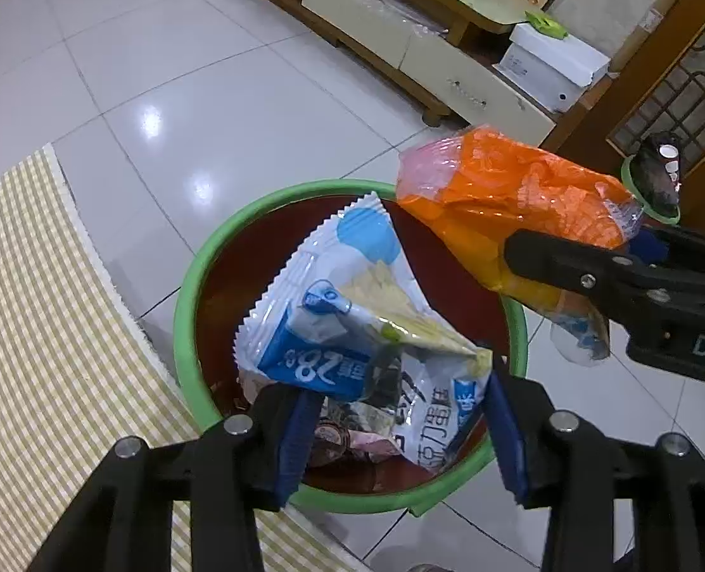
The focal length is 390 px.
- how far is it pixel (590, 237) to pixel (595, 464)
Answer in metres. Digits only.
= 0.095
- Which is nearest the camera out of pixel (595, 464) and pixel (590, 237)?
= pixel (595, 464)
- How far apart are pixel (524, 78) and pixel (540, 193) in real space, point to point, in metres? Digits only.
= 0.974
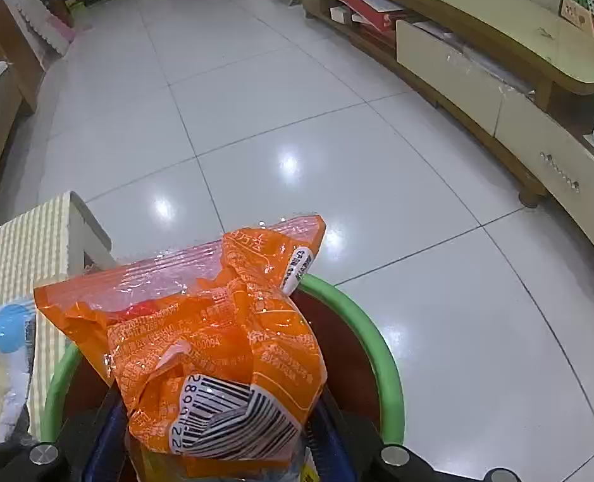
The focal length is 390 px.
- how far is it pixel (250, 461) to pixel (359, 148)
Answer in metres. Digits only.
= 1.097
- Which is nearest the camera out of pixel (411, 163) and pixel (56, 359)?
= pixel (56, 359)
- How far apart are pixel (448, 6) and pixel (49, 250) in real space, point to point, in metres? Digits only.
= 1.100
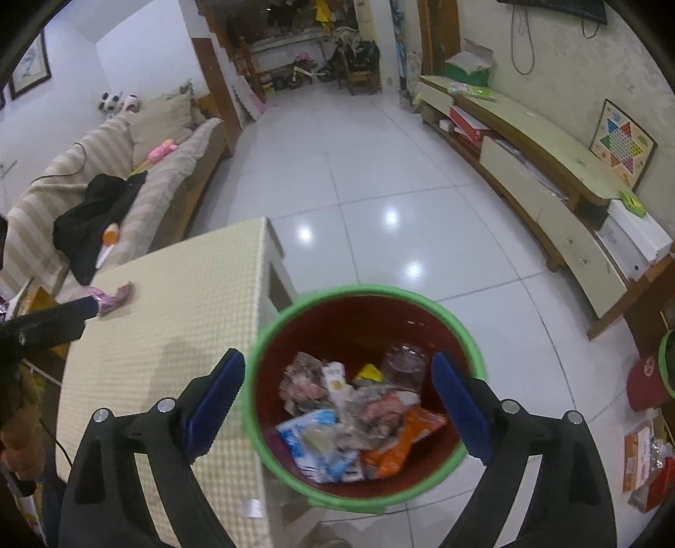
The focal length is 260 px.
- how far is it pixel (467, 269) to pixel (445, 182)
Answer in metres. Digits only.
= 0.572
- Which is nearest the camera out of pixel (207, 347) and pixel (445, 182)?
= pixel (207, 347)
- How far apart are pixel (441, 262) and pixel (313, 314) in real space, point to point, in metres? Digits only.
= 0.727
